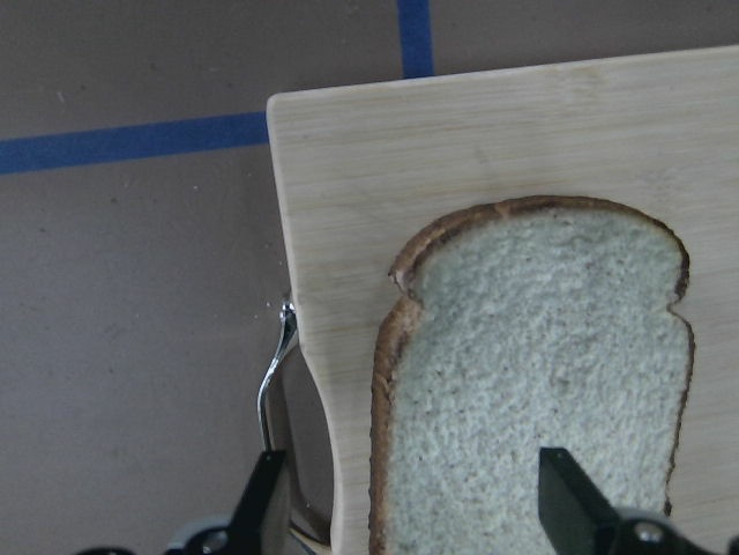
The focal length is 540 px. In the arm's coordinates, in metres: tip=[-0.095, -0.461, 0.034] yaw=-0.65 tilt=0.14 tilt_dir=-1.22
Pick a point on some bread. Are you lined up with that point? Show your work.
Bread: at (543, 382)
Where the gripper would land: (403, 449)
Offset right in the picture ≈ 0.046 m
Offset up in the picture ≈ 0.019 m
Picture right, in the arm's axes = (cos(yaw), sin(yaw)) = (cos(-0.65), sin(-0.65)) = (0.796, -0.605)
Picture up, in the arm's axes = (-sin(yaw), cos(yaw)) = (0.605, 0.796)
Move = offset right * picture right + offset up * picture up = 0.046 * (0.796, -0.605) + 0.019 * (0.605, 0.796) = (0.048, -0.013) m
Target = tip + move = (-0.095, -0.461) + (0.048, -0.013) = (-0.047, -0.474) m
Length of the move = sqrt(0.048^2 + (-0.013)^2) = 0.050 m
Lined up (within 0.02 m)? 0.050 >= 0.02, so no
